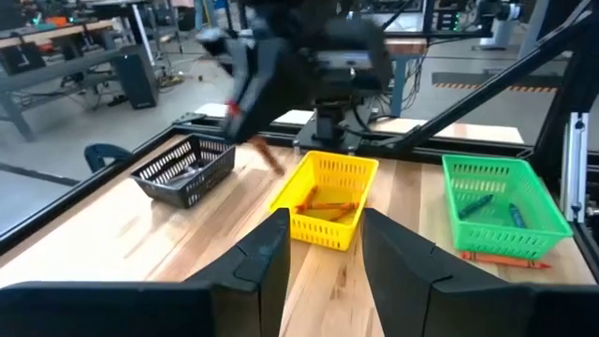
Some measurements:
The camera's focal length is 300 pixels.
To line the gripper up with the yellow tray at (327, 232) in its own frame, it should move 2.0 cm to the right and 14.0 cm down.
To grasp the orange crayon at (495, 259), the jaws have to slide right.
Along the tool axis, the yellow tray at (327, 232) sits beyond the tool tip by 22.4 cm.
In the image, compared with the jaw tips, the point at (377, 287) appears lower.
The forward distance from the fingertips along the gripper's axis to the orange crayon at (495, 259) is 20.0 cm.
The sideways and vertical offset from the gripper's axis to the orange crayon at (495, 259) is 21.7 cm to the right and 16.3 cm down.
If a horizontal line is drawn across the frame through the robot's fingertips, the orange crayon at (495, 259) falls below it.
